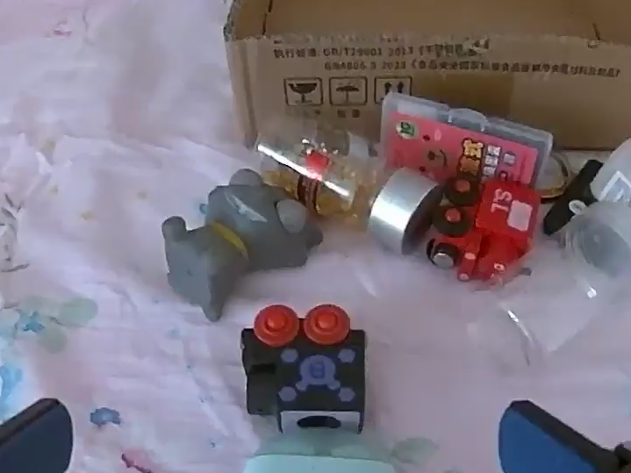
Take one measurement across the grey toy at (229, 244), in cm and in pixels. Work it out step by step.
Real span: about 7.2 cm
Edge pixels: (170, 285), (295, 200)
Span in pixels = sqrt((295 - 170)^2 + (285 - 200)^2) = 151 px
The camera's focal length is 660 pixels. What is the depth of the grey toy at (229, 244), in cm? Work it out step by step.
Distance = focal length * real span / span in pixels = 660 * 7.2 / 151 = 31.5 cm
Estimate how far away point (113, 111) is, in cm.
40.7
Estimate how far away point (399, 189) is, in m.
0.302
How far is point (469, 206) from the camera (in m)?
0.311
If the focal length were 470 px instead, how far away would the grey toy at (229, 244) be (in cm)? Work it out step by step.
Distance = focal length * real span / span in pixels = 470 * 7.2 / 151 = 22.4 cm
